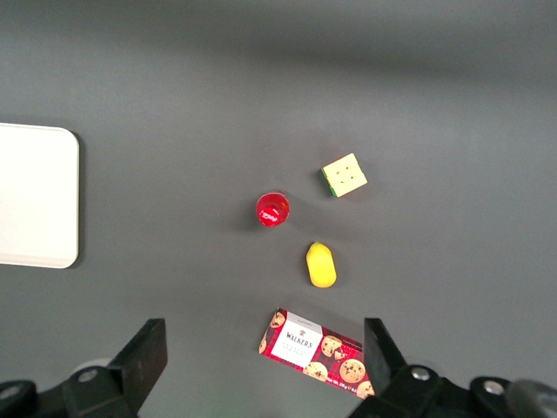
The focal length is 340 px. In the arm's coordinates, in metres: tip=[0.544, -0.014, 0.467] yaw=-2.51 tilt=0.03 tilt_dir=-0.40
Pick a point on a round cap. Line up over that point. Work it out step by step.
Round cap: pixel (271, 211)
Spot straight below the gripper: (280, 223)
Error right in the image ≈ -0.011 m
Error up in the image ≈ 0.018 m
Image right, in the arm's axes = (cos(yaw), sin(yaw)) = (cos(-2.51), sin(-2.51)) = (-0.807, -0.590)
Image up, in the arm's axes = (-sin(yaw), cos(yaw)) = (0.590, -0.807)
Move = error right × image right + error up × image up = -0.011 × (-0.807, -0.590) + 0.018 × (0.590, -0.807) = (0.019, -0.008) m
Goal = tip + move = (0.544, -0.014) + (0.019, -0.008) = (0.563, -0.022) m
Length of the move = √(0.019² + (-0.008)²) = 0.021 m
Already lined up (within 0.02 m)? 0.021 ≥ 0.02, so no
